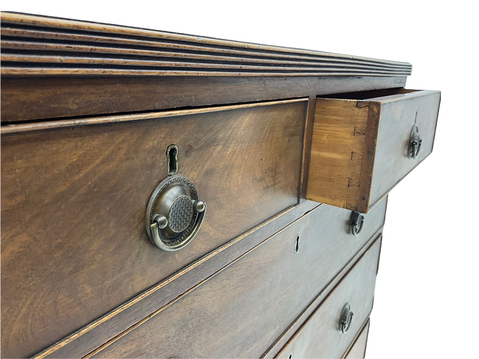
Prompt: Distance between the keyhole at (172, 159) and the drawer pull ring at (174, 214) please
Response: About 5.0 cm, straight-line.

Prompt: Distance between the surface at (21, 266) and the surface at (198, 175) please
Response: About 19.5 cm, straight-line.

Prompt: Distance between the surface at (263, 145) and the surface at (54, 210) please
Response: About 27.4 cm, straight-line.

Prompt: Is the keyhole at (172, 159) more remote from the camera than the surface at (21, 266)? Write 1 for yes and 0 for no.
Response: 1

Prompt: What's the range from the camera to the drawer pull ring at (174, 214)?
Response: Its depth is about 57.9 cm.

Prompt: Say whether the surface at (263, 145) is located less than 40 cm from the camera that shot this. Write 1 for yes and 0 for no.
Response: 0

